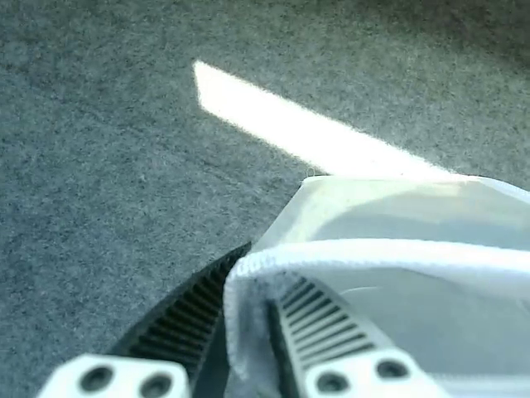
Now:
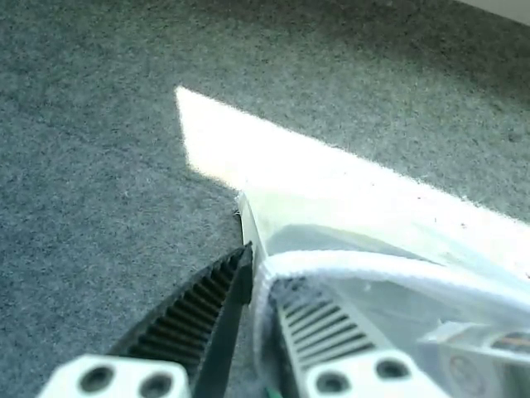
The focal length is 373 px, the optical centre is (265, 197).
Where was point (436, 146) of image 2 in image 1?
[473, 133]
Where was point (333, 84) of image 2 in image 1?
[364, 61]
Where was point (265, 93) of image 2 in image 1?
[289, 70]
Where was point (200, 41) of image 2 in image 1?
[220, 9]
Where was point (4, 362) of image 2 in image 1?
[26, 345]
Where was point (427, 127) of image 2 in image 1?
[464, 112]
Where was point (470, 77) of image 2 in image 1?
[516, 56]
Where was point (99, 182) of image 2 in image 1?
[115, 165]
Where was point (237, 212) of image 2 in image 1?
[258, 200]
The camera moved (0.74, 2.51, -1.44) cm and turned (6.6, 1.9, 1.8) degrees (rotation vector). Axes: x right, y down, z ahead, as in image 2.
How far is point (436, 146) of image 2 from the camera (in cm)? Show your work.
Same point in image 1: (473, 133)
Lens distortion: small
Corrected for the turn = (473, 133) rotated by (-6.6, -1.9, -1.8) degrees = (453, 171)
Shift in y = 171 - 146 = 25 px
Pixels from centre = 171 - 197 = -26 px
Depth = (focal length × move down - pixels from centre × move ahead) / shift = (373 × 2.51 - (-26) × (-1.44)) / 25 = (936.23 - 37.44) / 25 = 898.79 / 25 = 36.0 cm
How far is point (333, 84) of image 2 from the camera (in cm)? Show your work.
Same point in image 1: (364, 61)
Lens distortion: small
Corrected for the turn = (364, 61) rotated by (-6.6, -1.9, -1.8) degrees = (344, 106)
Shift in y = 106 - 84 = 22 px
Pixels from centre = 106 - 197 = -91 px
Depth = (focal length × move down - pixels from centre × move ahead) / shift = (373 × 2.51 - (-91) × (-1.44)) / 22 = (936.23 - 131.04) / 22 = 805.19 / 22 = 36.6 cm
